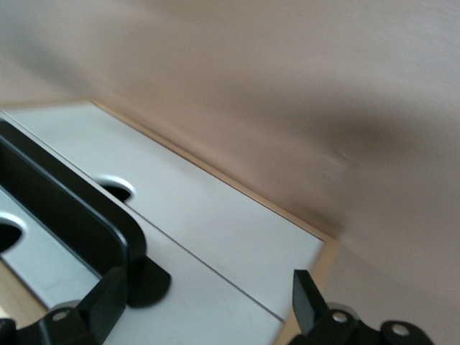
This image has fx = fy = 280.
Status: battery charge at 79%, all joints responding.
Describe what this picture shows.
A tilted, slightly blurry close-up shows white panels with light wood-coloured edges and round holes, a long black rounded part across them, and black gripper pieces at the bottom.
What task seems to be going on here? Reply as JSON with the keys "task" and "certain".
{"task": "unclear, but the gripper is close to white panels with round holes", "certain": false}
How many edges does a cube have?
A cube has 12 edges.
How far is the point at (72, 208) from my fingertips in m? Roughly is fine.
~0.10 meters
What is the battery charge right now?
The battery charge is 79%.
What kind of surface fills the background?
The background is a plain, smooth beige or light brown surface.
